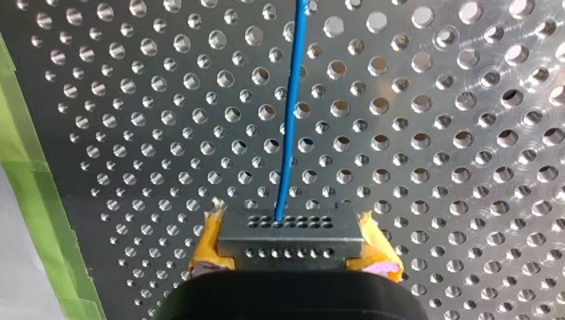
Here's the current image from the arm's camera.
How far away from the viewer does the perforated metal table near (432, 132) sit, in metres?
0.204 metres

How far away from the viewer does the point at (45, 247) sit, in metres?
0.314 metres

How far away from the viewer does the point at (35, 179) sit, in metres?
0.282 metres

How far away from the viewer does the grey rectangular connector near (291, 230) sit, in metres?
0.125 metres

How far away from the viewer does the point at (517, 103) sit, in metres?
0.189 metres

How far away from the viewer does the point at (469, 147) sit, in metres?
0.204 metres

